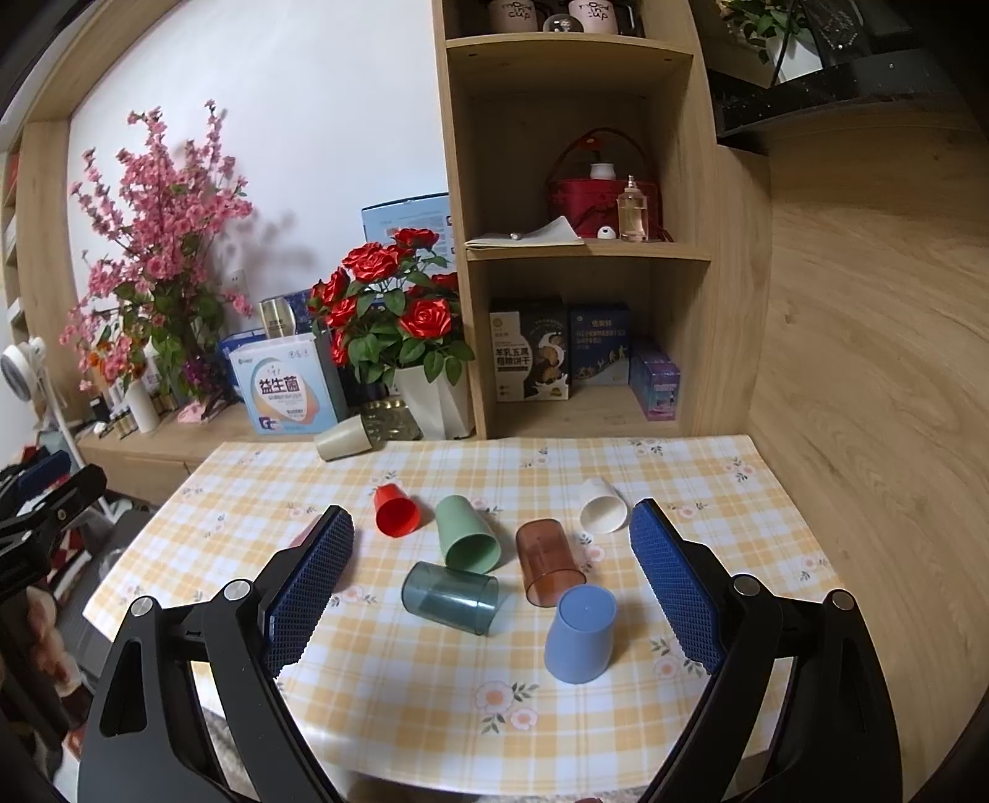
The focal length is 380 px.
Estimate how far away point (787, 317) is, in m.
0.486
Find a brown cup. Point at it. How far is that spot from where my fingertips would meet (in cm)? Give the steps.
Where the fingertips would meet: at (491, 516), depth ≈ 12.9 cm
Brown cup: at (549, 561), depth ≈ 39.2 cm
Forward = object depth − fingertip depth = 39.2 − 12.9 = 26.3 cm
Right of the fingertips ≈ 6.5 cm
Down from the fingertips ≈ 12.8 cm
Total distance = √(forward² + right² + down²) = √(26.3² + 6.5² + 12.8²) = 30.0 cm
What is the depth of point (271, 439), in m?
0.834
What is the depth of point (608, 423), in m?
0.801
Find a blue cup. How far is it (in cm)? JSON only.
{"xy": [581, 634], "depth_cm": 27.4}
